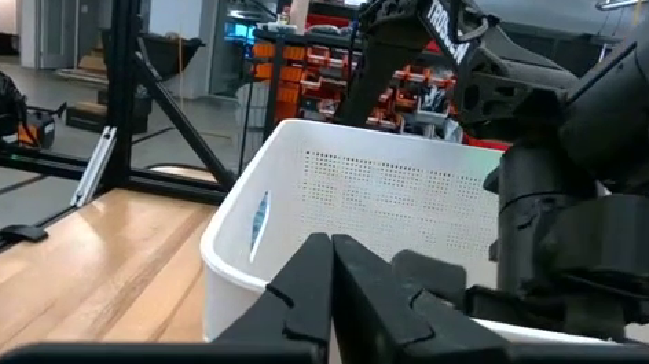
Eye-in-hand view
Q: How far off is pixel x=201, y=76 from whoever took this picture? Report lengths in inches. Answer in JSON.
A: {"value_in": 190.7}
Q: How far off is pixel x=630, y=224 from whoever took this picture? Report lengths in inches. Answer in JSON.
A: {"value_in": 7.8}
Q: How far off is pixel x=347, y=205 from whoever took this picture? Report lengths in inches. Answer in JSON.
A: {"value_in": 15.5}
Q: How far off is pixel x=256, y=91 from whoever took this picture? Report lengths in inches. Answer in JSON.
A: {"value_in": 102.3}
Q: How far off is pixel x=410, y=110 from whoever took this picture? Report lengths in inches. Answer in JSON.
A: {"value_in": 88.3}
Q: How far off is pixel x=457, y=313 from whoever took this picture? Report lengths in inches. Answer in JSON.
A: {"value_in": 2.7}
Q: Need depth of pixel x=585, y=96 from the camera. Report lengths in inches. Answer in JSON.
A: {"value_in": 9.6}
